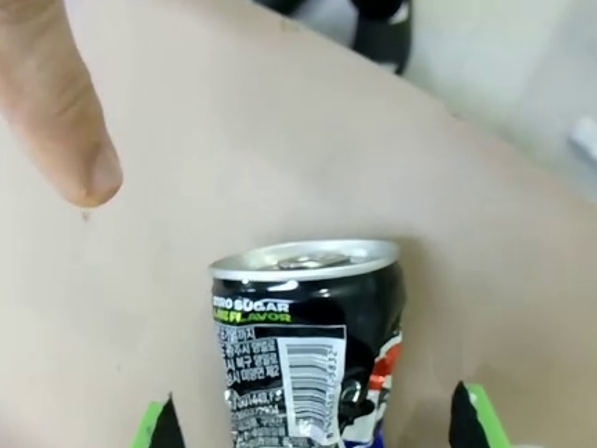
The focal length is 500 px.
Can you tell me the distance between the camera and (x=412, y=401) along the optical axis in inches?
6.09

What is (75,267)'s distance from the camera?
0.187 metres

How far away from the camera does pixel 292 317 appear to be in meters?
0.114

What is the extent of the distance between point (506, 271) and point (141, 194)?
0.125 meters

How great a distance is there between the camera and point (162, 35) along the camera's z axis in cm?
16.7

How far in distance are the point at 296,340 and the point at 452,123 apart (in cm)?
7.9

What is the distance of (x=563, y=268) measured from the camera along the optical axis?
0.452 feet

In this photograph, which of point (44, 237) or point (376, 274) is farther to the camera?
point (44, 237)

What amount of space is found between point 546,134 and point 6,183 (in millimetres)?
958

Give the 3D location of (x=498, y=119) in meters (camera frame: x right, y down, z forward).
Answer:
(0.392, -0.212, 0.935)

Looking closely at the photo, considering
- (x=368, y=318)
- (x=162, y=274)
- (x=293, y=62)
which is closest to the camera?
(x=368, y=318)

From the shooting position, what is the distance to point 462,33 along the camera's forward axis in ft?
3.087

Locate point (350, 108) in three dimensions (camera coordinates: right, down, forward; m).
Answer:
(0.016, -0.035, 0.152)

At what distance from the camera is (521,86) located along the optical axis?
0.916 metres

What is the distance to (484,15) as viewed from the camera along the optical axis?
0.924 meters

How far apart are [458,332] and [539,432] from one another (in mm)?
46

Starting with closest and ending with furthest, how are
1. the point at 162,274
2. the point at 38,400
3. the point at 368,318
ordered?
the point at 368,318, the point at 162,274, the point at 38,400

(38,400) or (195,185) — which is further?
(38,400)

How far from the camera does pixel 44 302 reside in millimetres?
194

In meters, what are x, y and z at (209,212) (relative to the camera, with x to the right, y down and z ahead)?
(-0.030, -0.004, 0.168)

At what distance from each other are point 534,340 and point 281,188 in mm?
93

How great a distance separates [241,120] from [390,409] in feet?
0.350
